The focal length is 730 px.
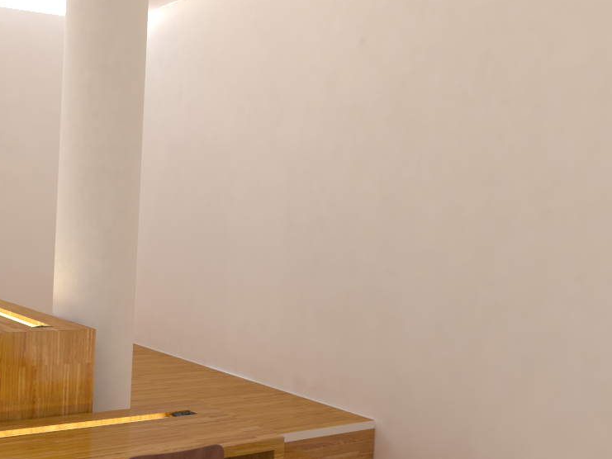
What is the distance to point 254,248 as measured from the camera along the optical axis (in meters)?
5.57

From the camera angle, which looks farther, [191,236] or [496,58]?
[191,236]

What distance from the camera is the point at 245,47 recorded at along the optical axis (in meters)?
5.81

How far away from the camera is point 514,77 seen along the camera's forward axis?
3.74 m

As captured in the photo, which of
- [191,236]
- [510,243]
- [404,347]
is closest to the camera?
[510,243]

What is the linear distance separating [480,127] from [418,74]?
596 millimetres

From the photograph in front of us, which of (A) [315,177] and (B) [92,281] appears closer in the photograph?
(B) [92,281]

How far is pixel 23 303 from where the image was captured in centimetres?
673

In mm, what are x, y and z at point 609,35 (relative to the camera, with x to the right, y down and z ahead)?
(1381, -879, 3335)

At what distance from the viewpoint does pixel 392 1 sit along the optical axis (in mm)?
4500

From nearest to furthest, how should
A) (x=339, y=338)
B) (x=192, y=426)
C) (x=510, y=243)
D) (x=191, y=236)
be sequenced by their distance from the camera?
1. (x=192, y=426)
2. (x=510, y=243)
3. (x=339, y=338)
4. (x=191, y=236)

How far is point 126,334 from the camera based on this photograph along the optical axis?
3.94 metres

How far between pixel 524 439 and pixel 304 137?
255 centimetres

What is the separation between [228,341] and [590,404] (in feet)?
10.4

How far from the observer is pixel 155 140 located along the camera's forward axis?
23.0 feet

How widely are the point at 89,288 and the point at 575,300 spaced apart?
7.93 ft

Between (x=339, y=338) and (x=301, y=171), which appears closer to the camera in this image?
(x=339, y=338)

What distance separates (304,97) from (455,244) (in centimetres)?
175

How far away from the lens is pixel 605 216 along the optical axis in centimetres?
329

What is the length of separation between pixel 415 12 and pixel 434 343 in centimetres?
193

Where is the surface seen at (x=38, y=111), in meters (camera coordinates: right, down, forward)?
(-2.44, -1.08, 6.80)

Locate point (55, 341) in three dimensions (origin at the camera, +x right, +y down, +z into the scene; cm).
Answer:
(-111, 50, 325)

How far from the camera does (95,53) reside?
12.6 ft
